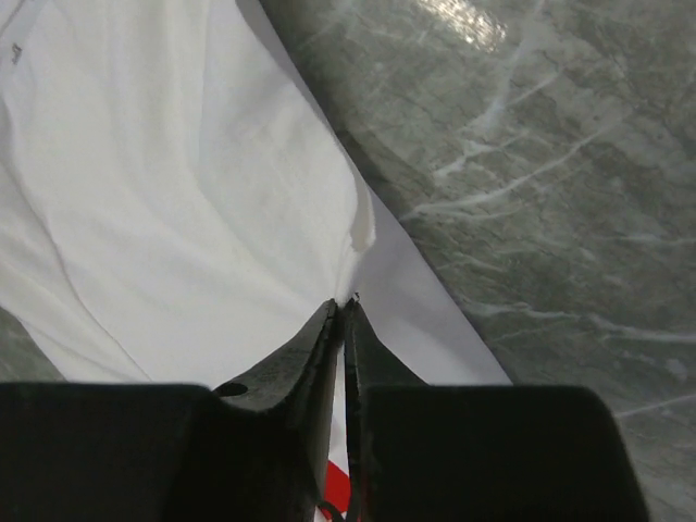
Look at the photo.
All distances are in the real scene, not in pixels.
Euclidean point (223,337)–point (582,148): 7.2 inches
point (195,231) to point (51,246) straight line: 4.4 inches
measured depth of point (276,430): 1.8 inches
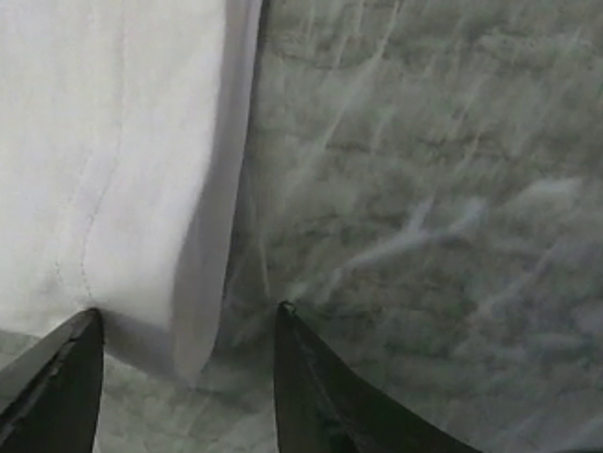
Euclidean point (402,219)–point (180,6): 2.2 inches
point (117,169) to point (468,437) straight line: 3.5 inches
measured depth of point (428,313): 5.7 inches
